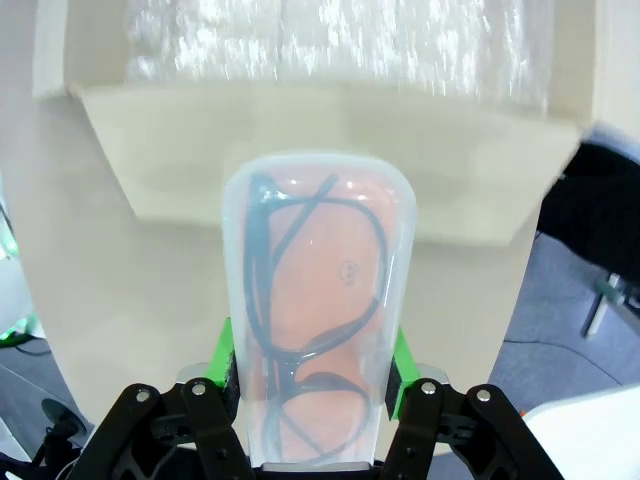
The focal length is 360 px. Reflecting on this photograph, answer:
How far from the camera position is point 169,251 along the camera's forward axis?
0.34 meters

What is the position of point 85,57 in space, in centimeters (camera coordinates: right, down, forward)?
(-16.4, -13.2, 19.0)

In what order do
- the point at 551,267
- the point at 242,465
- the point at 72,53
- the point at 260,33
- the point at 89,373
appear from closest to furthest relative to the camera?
the point at 242,465 → the point at 72,53 → the point at 260,33 → the point at 89,373 → the point at 551,267

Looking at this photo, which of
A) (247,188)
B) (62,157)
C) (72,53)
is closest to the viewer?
(247,188)

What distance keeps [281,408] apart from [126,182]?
0.23 metres

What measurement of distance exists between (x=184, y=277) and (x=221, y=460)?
0.30 meters

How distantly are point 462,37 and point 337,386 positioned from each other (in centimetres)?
26.7

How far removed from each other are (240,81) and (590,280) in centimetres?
144.1

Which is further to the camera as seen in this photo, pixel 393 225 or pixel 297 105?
pixel 297 105

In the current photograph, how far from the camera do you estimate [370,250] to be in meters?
0.11

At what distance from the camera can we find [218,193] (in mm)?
269

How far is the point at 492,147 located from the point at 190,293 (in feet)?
1.02

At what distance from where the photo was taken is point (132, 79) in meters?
0.26

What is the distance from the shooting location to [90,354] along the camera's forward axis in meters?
0.41

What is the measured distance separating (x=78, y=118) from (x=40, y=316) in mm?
287

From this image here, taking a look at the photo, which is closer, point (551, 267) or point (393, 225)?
point (393, 225)

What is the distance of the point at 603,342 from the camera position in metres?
1.22

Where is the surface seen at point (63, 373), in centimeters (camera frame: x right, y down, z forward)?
(-39.4, 19.4, 43.1)

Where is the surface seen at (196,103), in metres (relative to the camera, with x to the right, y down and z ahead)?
(-0.075, -0.087, 0.199)

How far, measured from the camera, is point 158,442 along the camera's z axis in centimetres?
8.9

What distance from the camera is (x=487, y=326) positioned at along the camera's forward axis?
0.37 metres

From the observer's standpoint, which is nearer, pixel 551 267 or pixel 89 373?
pixel 89 373

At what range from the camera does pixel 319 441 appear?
0.13 m
